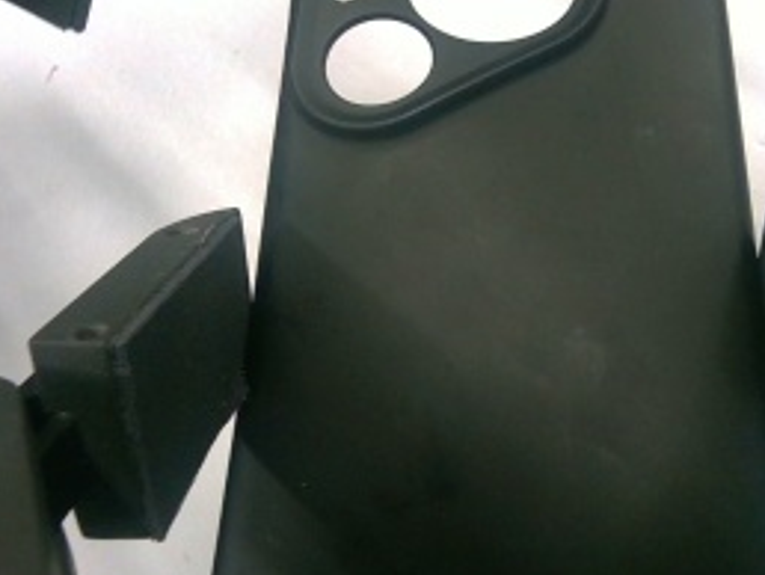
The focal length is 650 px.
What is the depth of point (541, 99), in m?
0.105
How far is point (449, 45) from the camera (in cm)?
10.8
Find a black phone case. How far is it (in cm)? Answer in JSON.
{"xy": [511, 446], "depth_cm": 8.8}
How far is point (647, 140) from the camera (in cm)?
10.1
